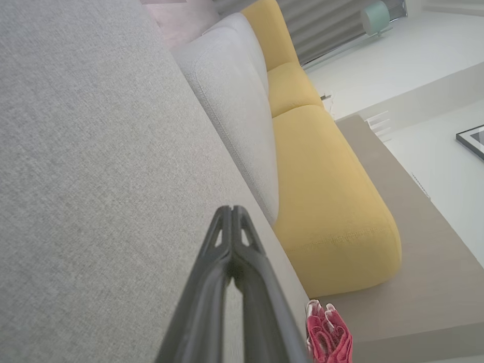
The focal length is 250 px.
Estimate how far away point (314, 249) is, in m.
0.795
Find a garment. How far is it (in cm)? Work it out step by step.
Location: (328, 336)
Edge pixels: (307, 333), (350, 333)
Span in pixels = 350 - 307 = 43 px
Real span ~ 7.9 cm
Distance = focal length * real span / span in pixels = 250 * 7.9 / 43 = 45.9 cm
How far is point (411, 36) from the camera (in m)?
2.452
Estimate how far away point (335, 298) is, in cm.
93.1
